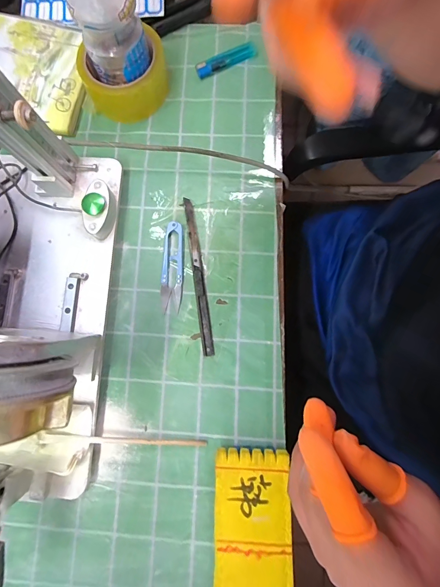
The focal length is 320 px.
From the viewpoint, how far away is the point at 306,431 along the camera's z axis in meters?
0.197

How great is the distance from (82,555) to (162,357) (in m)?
0.196

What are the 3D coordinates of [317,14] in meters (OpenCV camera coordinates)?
(0.040, -0.116, 0.123)

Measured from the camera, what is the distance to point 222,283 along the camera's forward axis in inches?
13.95

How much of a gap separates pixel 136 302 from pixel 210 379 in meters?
0.115

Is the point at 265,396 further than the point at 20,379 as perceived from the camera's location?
Yes

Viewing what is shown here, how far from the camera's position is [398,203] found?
418 mm

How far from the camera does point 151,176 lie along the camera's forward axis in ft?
1.188

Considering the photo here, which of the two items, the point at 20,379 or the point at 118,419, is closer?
the point at 20,379

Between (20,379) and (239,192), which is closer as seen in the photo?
(20,379)

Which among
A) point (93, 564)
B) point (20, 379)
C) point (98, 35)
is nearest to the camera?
point (20, 379)

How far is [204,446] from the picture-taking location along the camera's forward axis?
0.335 meters

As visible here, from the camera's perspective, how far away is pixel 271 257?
1.174ft

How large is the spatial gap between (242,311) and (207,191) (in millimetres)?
143

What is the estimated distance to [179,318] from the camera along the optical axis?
1.151 feet

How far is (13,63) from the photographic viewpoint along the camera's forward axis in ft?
1.149

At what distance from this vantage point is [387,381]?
32.5 centimetres

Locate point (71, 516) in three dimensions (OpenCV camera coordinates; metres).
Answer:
(-0.149, 0.219, 0.332)

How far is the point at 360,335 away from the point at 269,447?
6.29 inches

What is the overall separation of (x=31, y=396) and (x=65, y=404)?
0.038 meters

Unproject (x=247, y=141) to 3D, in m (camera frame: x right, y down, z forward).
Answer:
(0.033, -0.185, 0.368)

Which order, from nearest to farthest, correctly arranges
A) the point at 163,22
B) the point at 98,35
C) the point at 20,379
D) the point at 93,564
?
the point at 20,379 → the point at 98,35 → the point at 93,564 → the point at 163,22

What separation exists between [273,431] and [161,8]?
50.7 cm
